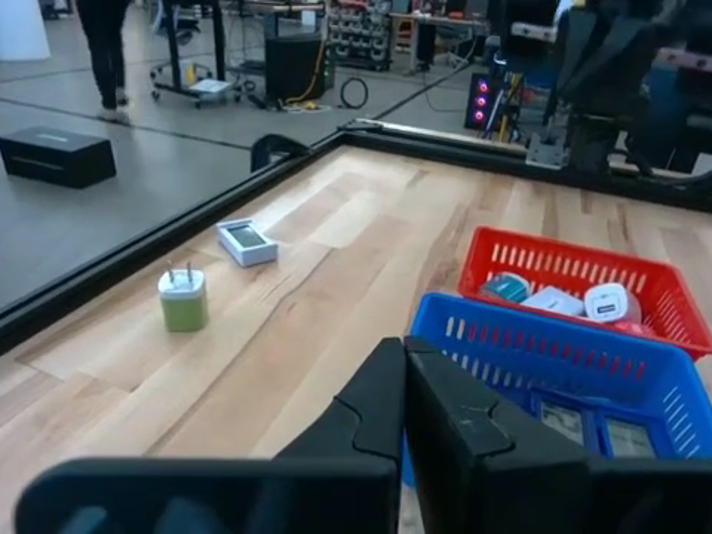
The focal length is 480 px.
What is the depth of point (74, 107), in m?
3.81
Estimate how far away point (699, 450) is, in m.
0.23
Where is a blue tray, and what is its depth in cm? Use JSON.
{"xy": [524, 350], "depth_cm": 29.5}
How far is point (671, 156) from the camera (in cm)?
90.0
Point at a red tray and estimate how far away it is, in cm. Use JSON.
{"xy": [551, 261], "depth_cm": 38.4}
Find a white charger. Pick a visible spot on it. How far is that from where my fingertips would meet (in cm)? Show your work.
Where the fingertips would meet: at (403, 355), depth ~ 11.0 cm
White charger: at (613, 304), depth ~ 34.2 cm
Ahead = object depth - fingertip depth = 34.2 - 11.0 = 23.2 cm
Right of the fingertips ~ 17.2 cm
Down from the fingertips ~ 0.5 cm
Total distance = sqrt(ahead**2 + right**2 + down**2) = sqrt(23.2**2 + 17.2**2 + 0.5**2) = 28.9 cm
